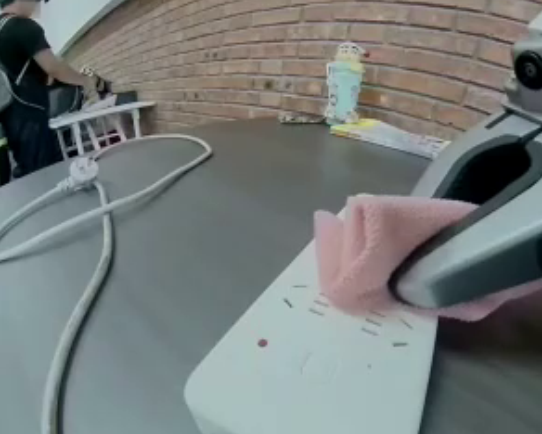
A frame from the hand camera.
Check if the spot at (342, 117) is closer to camera than the cloth near (359, 249). (Y/N) N.
Check if the spot at (103, 171) is closer to camera than the spot at (498, 414). (Y/N) N.
Check if the spot at (392, 101) is closer to camera than the spot at (507, 266). (Y/N) N.
